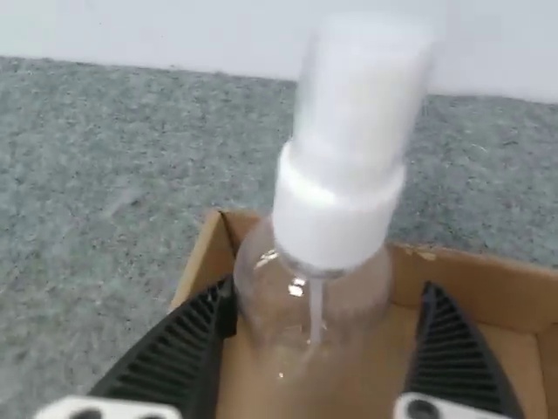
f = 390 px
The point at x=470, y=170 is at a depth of 0.25 m.
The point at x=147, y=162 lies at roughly 0.25 m from the camera.
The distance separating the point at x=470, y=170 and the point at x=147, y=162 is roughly 0.21 m.
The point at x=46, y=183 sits 0.24 m from the camera.
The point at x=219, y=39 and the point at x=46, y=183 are 0.15 m apart.
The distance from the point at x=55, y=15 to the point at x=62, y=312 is 0.20 m.
